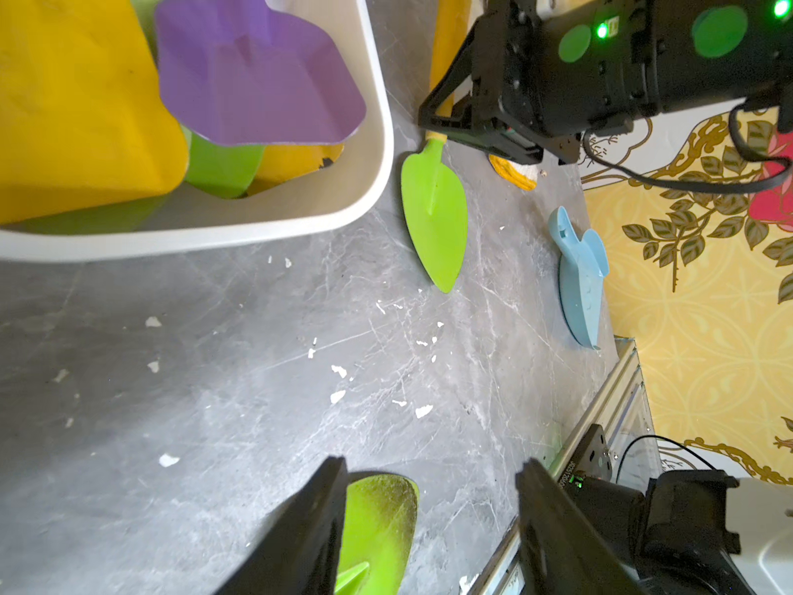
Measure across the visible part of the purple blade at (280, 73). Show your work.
Actual size: about 7.7 cm
Endpoints: (158, 73), (350, 73)
Size in pixels = 350 - 158 = 192 px
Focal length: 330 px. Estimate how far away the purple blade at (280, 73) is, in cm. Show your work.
Distance = focal length * actual size / size in pixels = 330 * 7.7 / 192 = 13.2 cm
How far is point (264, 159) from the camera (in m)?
0.150
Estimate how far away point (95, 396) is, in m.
0.130
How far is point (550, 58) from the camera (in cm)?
17.0
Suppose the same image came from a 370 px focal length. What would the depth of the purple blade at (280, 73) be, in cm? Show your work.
Distance = focal length * actual size / size in pixels = 370 * 7.7 / 192 = 14.8 cm
